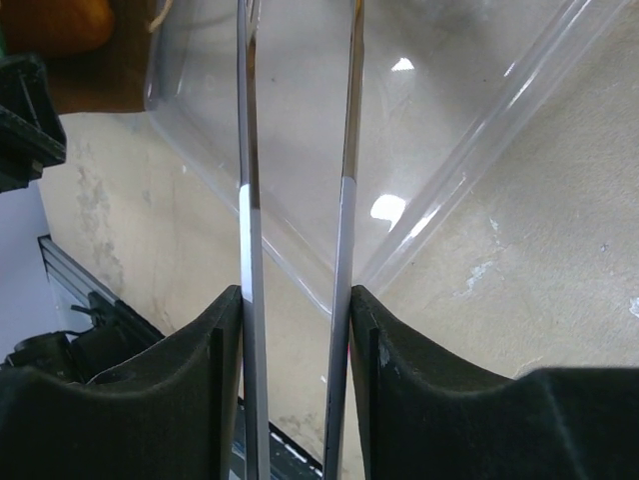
When you look at this photo, can you tell me which of the two, pixel x=440, y=116 or the point seen at x=60, y=20, is positioned farther away from the camera that took it?
Answer: point seen at x=60, y=20
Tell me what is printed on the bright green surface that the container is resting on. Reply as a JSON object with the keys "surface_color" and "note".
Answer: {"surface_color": "beige", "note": "The surface under the container is beige rather than bright green, and it shows stains and marks but no visible printing."}
how far is it pixel x=47, y=364 to pixel x=51, y=59
Use cm. Digits only.
Answer: 33.7
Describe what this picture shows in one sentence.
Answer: A gripper with two long, thin fingers reaches over a clear plastic container on a worn beige surface, with part of an orange-brown object and some black equipment at the left.
From where the camera is, is pixel x=51, y=59 the more distant one compared to pixel x=368, y=383? (Y/N)
Answer: Y
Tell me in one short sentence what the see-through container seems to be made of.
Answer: It seems to be made of clear plastic.
Tell me the distance from the viewpoint to pixel x=415, y=345. Use cm. Digits only.
Answer: 9.2
